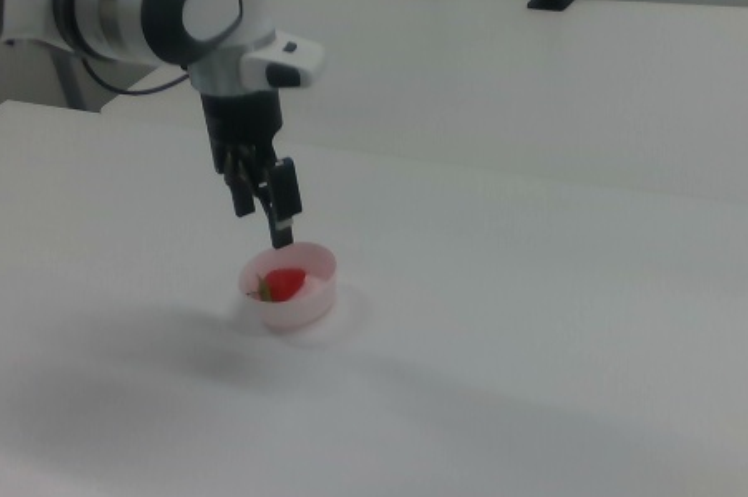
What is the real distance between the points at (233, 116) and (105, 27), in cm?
16.2
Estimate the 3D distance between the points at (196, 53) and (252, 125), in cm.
12.1
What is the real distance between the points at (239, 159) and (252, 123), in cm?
4.8
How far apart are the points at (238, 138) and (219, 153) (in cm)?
10.4
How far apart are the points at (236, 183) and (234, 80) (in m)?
0.169
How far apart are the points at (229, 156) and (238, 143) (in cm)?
4.7
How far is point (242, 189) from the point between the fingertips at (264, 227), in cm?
5.1
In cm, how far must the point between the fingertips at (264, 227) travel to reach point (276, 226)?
5.5
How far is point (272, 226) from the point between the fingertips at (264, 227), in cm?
5.5
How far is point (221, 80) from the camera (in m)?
0.930
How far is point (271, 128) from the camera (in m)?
0.976
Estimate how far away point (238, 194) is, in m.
1.075
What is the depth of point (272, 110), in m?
0.973
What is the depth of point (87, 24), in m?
0.840
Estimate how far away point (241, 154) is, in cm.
100.6
